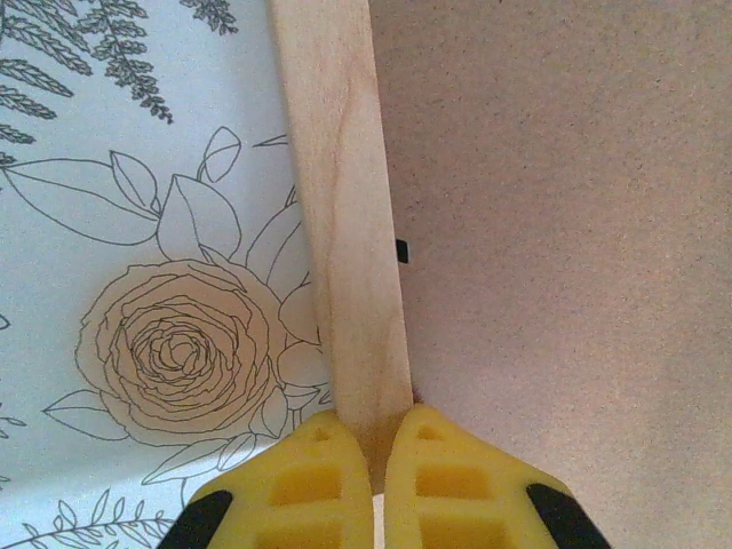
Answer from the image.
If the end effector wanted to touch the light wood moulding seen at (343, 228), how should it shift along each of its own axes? Left: 0.7 cm, then up: 4.4 cm, then forward: 0.8 cm
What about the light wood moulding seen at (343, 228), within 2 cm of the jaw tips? No
